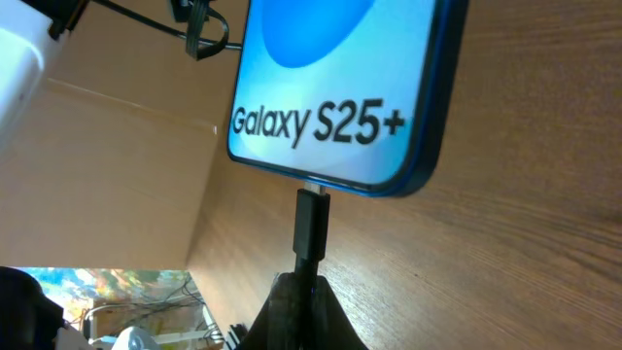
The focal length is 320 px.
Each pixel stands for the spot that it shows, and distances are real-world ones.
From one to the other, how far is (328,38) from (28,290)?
30.6 centimetres

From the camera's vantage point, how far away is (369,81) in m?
0.060

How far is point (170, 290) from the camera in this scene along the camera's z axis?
2.299 m

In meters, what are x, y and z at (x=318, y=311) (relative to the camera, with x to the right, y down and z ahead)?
(0.002, 0.030, 0.068)

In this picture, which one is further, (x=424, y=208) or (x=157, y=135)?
(x=157, y=135)

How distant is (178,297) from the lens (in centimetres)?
223.3

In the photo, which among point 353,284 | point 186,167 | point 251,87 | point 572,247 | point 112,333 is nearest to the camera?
point 251,87

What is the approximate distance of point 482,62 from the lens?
1.020ft

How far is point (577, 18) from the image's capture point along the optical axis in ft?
0.838

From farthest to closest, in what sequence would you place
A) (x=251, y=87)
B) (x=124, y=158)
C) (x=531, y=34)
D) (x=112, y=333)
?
1. (x=112, y=333)
2. (x=124, y=158)
3. (x=531, y=34)
4. (x=251, y=87)

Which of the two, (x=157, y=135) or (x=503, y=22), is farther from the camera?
(x=157, y=135)

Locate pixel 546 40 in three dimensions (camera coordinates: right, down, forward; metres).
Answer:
(0.206, -0.115, 0.270)

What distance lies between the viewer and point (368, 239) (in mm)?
381

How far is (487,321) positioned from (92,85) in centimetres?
79.2

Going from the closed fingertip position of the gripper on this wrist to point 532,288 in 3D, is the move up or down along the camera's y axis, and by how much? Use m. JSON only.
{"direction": "down", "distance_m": 0.055}

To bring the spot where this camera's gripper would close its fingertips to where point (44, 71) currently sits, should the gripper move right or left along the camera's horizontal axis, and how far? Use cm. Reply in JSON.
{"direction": "left", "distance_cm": 15.6}

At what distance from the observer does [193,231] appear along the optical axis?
84.9 cm

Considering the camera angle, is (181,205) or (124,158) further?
(181,205)

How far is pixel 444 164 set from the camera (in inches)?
12.68

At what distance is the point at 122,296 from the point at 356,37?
8.994 ft

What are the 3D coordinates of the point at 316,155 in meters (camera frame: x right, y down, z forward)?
(0.002, -0.004, 0.069)

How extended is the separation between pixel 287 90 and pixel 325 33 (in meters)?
0.017

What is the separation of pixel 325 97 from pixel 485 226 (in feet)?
0.882

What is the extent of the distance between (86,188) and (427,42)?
0.830m

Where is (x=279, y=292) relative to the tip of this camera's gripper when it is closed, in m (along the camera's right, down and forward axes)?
(-0.007, -0.006, -0.017)

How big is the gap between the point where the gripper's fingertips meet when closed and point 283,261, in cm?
42.9

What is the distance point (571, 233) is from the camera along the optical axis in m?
0.232
